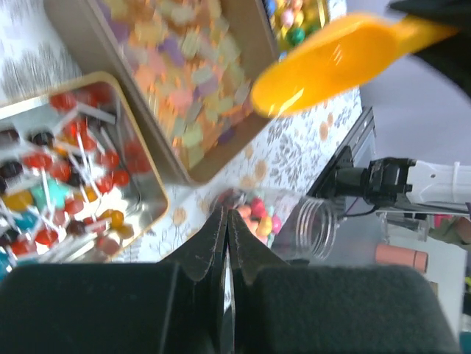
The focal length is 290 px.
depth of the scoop Approx. 22.3 centimetres
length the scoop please Approx. 14.7 centimetres
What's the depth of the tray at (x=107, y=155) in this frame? Approx. 23.7 centimetres
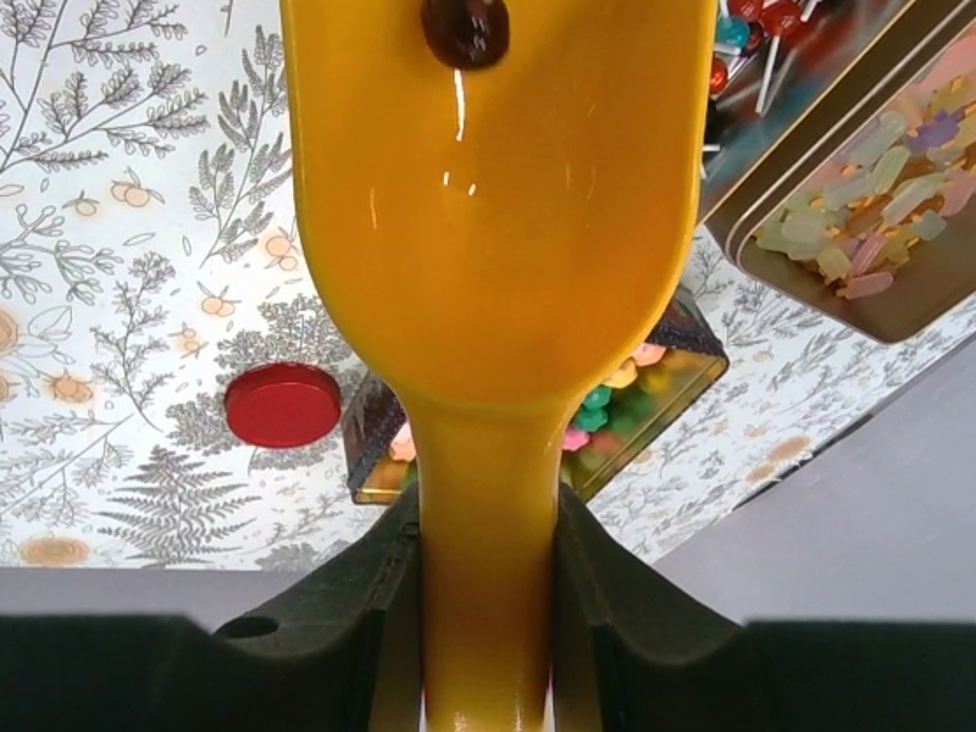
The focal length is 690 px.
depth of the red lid Approx. 38.2 centimetres
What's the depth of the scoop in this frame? Approx. 9.9 centimetres
